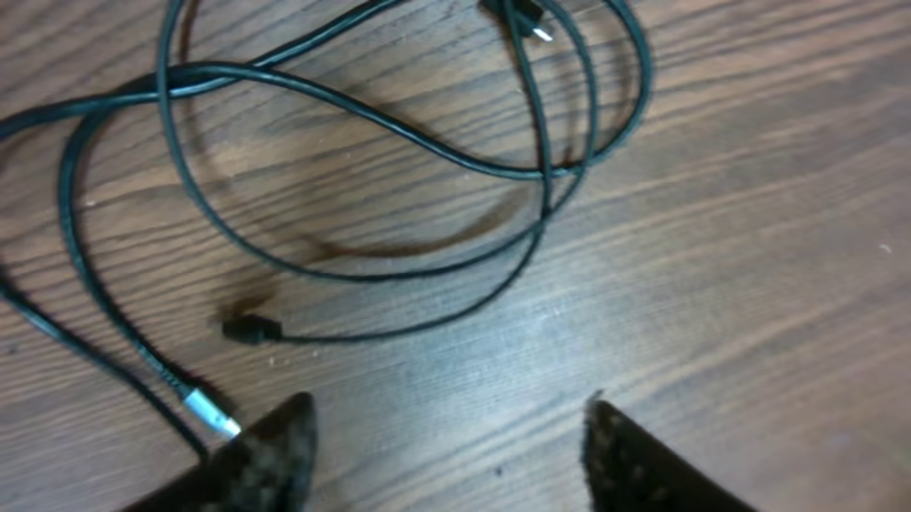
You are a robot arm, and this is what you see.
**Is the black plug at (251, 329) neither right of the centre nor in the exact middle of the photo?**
Yes

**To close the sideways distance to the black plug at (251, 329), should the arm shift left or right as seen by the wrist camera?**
Left

